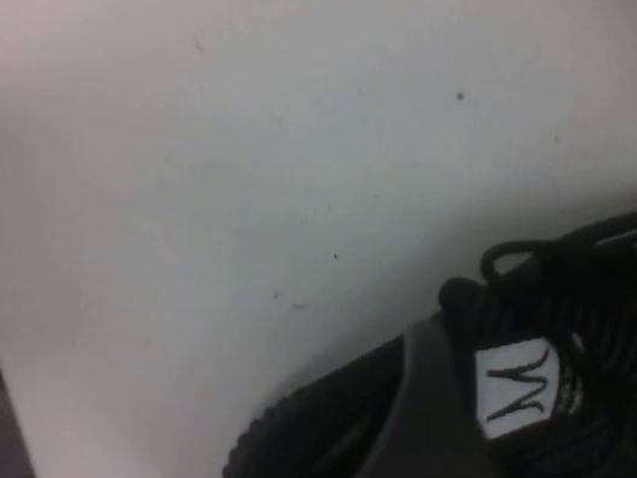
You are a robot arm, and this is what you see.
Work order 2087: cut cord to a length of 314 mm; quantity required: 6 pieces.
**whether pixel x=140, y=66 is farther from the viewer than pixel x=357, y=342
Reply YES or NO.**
YES

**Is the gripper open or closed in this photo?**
It cannot be determined from this photo whether the gripper is open or closed.

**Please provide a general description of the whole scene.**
The photo shows a pale, whitish surface with several small dark specks and marks on it. In the lower right there is a dark, blurred item with a thin black cord and a white patch bearing a dark zigzag mark. The image is dim and somewhat out of focus.

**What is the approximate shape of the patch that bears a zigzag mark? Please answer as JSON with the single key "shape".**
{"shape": "roughly rectangular"}

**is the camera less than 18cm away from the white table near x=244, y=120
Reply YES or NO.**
NO

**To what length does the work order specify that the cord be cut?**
The work order specifies that the cord be cut to a length of 314 mm.

